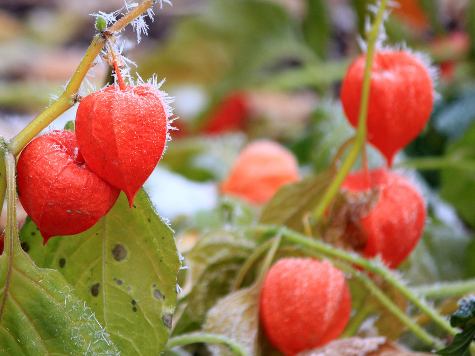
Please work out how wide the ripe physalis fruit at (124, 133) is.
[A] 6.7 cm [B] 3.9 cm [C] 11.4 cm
B
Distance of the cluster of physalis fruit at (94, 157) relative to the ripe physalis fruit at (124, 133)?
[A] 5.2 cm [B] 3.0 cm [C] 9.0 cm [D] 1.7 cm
D
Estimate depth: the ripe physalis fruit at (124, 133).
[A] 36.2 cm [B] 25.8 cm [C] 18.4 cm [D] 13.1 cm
A
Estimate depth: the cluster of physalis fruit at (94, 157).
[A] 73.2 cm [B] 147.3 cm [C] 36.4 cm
C
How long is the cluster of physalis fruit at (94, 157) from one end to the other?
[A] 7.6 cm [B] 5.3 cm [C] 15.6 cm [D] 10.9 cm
A
